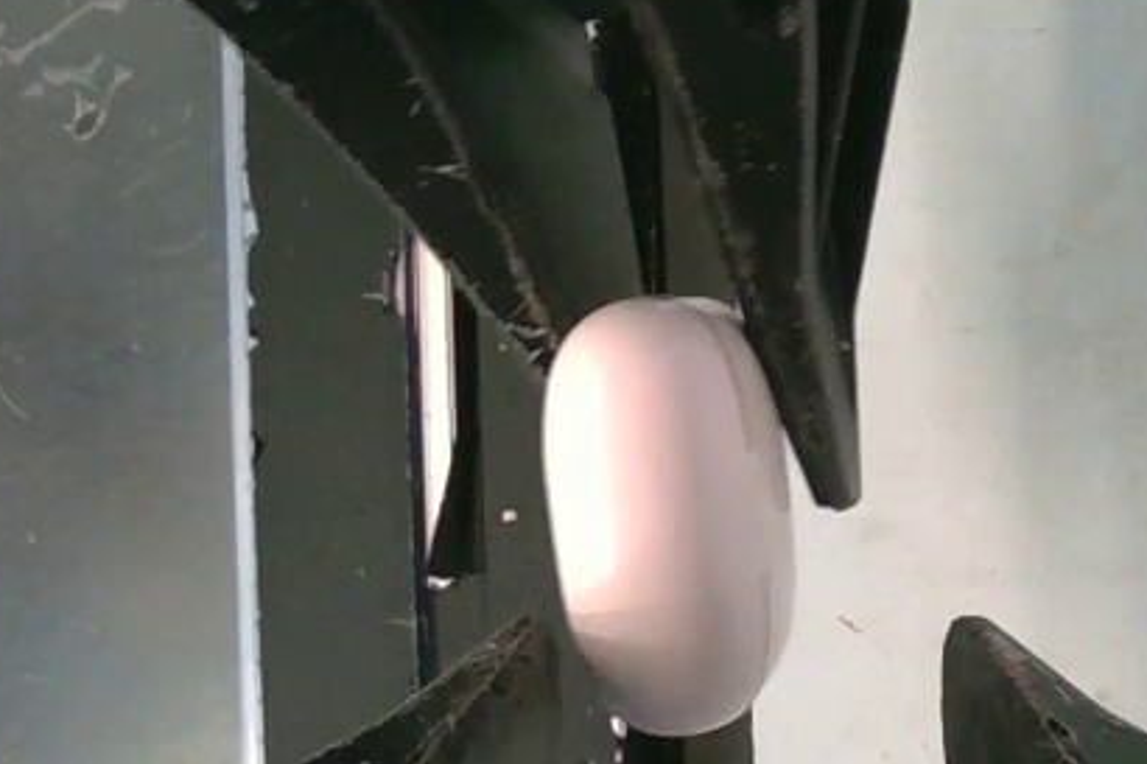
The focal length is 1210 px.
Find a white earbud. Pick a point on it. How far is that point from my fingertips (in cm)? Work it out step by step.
Where the fingertips would meet: at (745, 645), depth ≈ 14.9 cm
White earbud: at (664, 429), depth ≈ 13.6 cm
Forward = object depth − fingertip depth = 13.6 − 14.9 = -1.3 cm
Right of the fingertips ≈ -0.9 cm
Down from the fingertips ≈ -2.6 cm
Straight-line distance = √(forward² + right² + down²) = √((-1.3)² + (-0.9)² + (-2.6)²) = 3.0 cm
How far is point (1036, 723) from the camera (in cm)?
10.5
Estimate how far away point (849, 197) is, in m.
0.18
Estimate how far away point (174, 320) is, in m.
0.36
